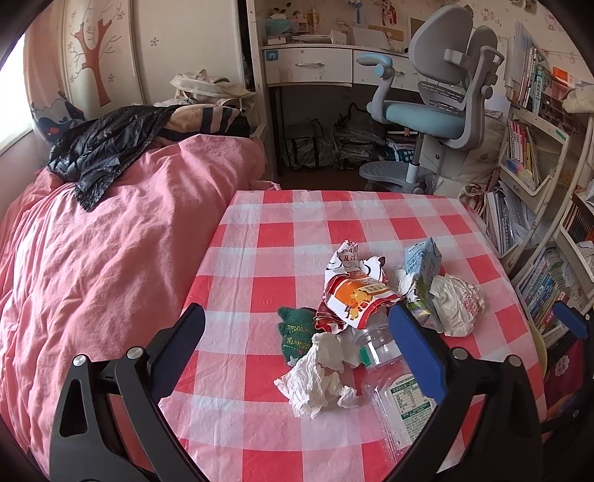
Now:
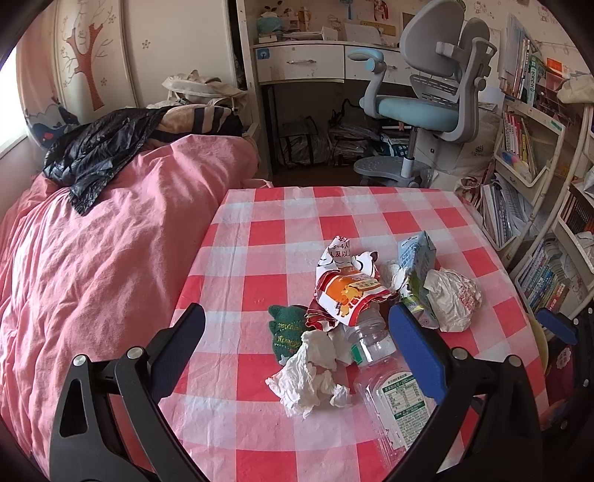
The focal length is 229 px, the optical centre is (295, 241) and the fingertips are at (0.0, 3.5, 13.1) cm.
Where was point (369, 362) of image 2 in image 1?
[377, 364]
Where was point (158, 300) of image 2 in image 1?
[166, 299]
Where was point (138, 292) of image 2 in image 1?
[145, 290]
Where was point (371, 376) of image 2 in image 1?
[379, 378]
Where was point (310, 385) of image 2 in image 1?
[319, 386]
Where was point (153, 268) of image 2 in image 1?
[161, 267]
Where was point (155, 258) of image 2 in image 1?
[163, 256]
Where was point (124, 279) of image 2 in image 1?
[131, 277]
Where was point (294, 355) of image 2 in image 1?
[304, 357]
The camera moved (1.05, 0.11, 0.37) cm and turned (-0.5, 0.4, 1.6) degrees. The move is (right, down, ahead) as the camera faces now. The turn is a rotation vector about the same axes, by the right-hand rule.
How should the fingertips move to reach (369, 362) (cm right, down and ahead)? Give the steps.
Match in image 1: (377, 364)
Lens distortion: too large to triangulate
Depth ≈ 16.6 cm
Right of the camera ≈ 6.2 cm
Down from the camera ≈ 10.2 cm
Offset = (right, down, depth) − fingertips = (6.2, 10.2, 16.6) − (0.0, 3.5, 13.1) = (6.2, 6.7, 3.5) cm
Between the fingers? no
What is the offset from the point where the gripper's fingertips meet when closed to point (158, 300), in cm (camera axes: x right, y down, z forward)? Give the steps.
Match in image 1: (166, 299)
Lens distortion: too large to triangulate
Depth ≈ 25.5 cm
Right of the camera ≈ -18.0 cm
Down from the camera ≈ 7.8 cm
Offset = (right, down, depth) − fingertips = (-18.0, 7.8, 25.5) − (0.0, 3.5, 13.1) = (-18.0, 4.3, 12.4) cm
Between the fingers? no
